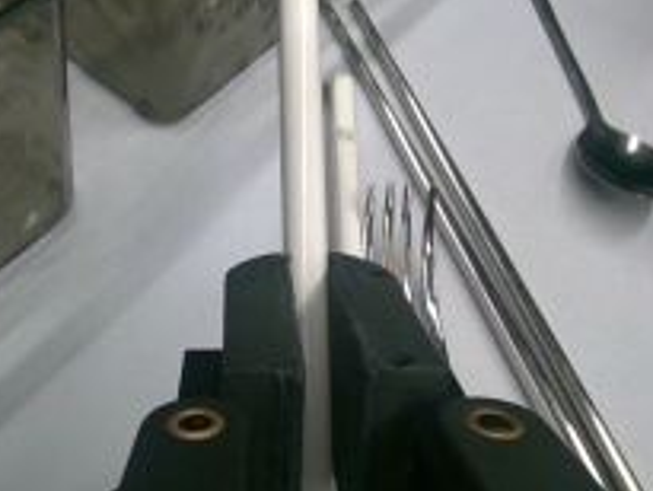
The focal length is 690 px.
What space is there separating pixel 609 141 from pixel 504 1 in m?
0.079

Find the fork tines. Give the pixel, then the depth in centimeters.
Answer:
(396, 224), 21.8 centimeters

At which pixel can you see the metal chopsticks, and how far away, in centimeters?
[460, 205], 22.7 centimeters

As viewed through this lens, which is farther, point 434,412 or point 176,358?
point 176,358

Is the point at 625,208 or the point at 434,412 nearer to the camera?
the point at 434,412

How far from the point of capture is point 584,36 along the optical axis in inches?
11.55

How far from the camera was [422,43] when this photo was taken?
0.266 metres

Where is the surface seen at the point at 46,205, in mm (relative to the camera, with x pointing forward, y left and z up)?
(174, 73, 10)

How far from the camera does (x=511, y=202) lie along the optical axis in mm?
235

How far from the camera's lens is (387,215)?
0.218 metres

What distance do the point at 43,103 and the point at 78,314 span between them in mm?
57

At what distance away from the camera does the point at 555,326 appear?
213 mm

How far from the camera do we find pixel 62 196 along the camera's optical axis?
0.584ft

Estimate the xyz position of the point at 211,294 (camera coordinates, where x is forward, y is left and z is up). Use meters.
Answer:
(0.187, 0.032, -0.014)

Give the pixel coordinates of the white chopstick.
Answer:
[294, 125]

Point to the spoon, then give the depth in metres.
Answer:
[638, 164], 0.242 metres

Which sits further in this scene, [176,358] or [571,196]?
[571,196]

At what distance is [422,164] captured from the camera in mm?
233

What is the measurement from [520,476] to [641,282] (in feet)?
0.609

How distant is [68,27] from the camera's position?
20.3 cm

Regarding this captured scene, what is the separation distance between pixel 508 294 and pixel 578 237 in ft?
0.125
